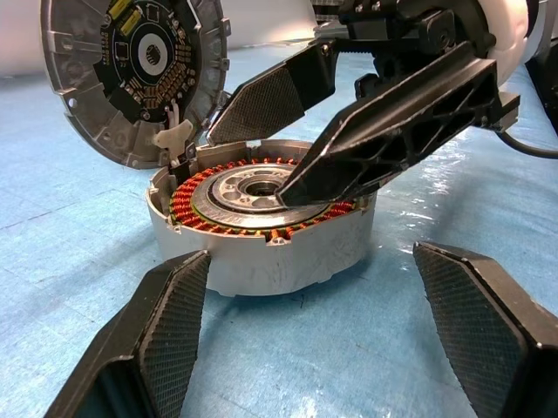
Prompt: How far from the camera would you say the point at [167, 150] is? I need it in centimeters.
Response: 14 centimeters

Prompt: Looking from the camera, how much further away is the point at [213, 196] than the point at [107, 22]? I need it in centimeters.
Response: 3 centimeters

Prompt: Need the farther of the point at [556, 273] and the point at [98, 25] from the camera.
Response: the point at [556, 273]

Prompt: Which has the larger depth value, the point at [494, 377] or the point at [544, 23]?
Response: the point at [544, 23]

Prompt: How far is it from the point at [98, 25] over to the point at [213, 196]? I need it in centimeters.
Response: 6 centimeters

